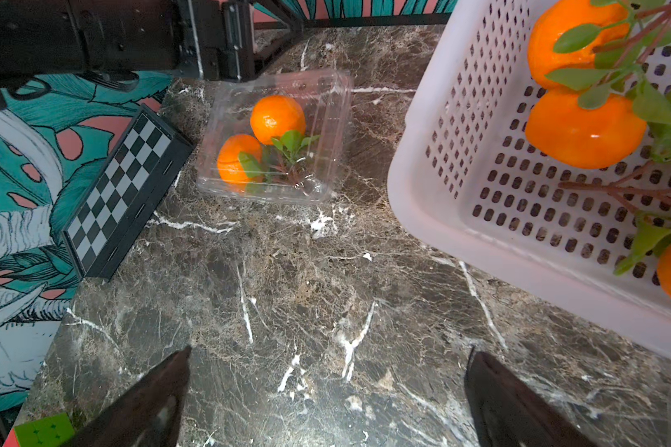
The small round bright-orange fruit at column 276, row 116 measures 5.8 cm across.
